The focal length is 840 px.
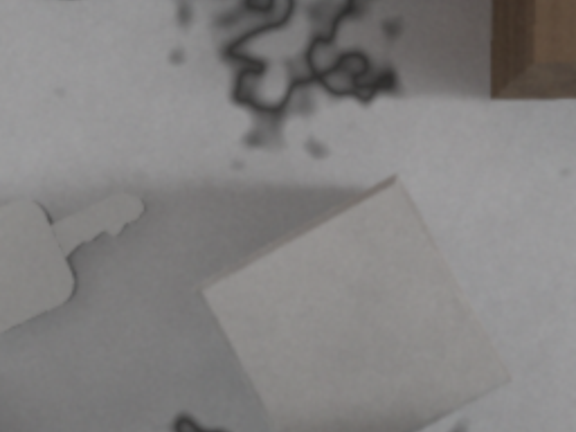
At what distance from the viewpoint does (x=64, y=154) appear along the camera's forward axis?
16.7cm

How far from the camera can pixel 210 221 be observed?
16.6 cm

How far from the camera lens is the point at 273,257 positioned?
129 mm

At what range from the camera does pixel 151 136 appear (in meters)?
0.167

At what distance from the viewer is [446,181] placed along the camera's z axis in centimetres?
16.5

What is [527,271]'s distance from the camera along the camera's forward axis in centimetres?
16.4
